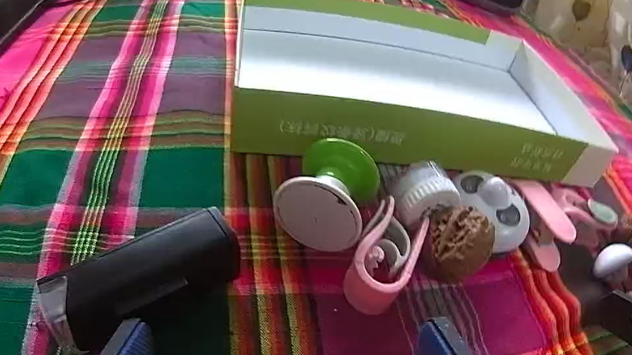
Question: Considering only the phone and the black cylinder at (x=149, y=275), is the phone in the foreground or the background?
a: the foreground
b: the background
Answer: b

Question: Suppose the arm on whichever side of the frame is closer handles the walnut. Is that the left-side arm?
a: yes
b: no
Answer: b

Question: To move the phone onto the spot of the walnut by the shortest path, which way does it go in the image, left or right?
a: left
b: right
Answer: b

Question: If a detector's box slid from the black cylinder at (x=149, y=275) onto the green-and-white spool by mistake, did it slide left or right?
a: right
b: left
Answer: a

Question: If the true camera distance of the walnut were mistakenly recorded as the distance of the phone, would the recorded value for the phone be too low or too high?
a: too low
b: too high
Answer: a

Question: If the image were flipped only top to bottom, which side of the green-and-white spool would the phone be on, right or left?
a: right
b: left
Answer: b

